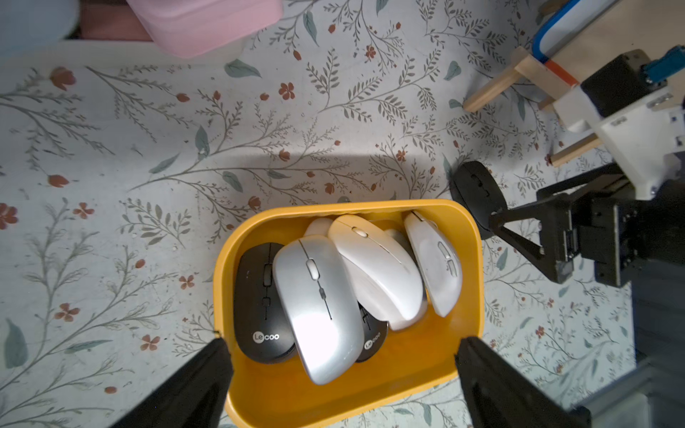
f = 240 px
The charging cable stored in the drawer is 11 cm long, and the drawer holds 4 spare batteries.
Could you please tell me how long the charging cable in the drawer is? The charging cable in the drawer is 11 cm long.
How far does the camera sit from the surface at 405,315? 8.0 inches
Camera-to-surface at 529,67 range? 9.2 inches
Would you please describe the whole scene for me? Several computer mice in black, silver and white are gathered in a yellow container on a surface with a floral pattern. A black and white mechanical gripper is visible on the right, next to a dark rounded object. Part of a pink object can be seen near the top left.
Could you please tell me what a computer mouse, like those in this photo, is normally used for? It is normally used to move a pointer and click on things on a computer screen.
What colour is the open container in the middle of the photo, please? Yellow, slightly orange.
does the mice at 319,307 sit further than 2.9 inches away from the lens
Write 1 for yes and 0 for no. 1
